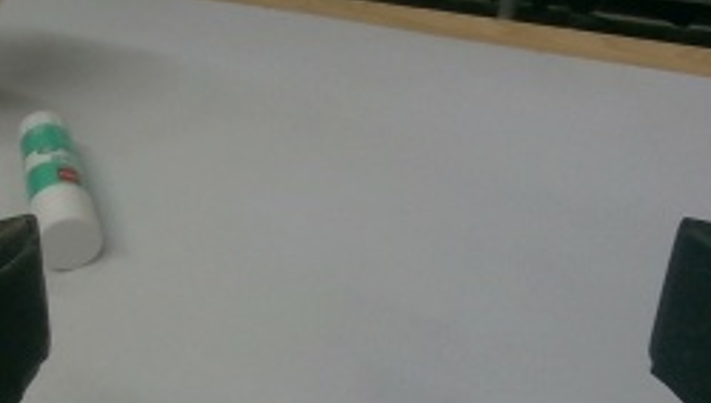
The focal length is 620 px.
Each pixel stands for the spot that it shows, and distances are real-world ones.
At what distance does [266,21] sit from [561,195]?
26.2cm

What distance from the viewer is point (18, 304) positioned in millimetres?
71

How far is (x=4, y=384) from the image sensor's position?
6.9cm

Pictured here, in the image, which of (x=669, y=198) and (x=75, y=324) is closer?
(x=75, y=324)

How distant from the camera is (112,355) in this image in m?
0.21

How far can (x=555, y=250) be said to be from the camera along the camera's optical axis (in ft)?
0.84

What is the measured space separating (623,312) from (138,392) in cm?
17.1

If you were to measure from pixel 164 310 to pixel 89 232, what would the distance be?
0.146 feet

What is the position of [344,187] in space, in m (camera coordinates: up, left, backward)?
(0.007, 0.006, -0.288)

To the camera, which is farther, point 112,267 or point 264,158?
point 264,158

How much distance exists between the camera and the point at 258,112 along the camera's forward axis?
13.44 inches

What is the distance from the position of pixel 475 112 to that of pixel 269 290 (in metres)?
0.17

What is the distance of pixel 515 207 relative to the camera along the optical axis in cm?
27.9

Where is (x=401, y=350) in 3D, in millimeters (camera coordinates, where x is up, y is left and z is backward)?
(-51, -15, -214)

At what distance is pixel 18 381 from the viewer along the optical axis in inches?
2.84

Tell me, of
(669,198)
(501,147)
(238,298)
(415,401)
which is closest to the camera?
(415,401)

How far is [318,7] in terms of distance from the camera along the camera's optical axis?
526mm

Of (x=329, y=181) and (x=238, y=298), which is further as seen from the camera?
(x=329, y=181)

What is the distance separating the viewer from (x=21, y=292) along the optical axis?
0.07 metres

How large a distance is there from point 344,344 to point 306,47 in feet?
0.83

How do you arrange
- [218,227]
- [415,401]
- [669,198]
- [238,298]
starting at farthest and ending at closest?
1. [669,198]
2. [218,227]
3. [238,298]
4. [415,401]

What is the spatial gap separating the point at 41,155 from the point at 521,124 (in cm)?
23.7

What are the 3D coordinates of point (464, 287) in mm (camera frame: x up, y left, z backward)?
(-32, -40, -239)
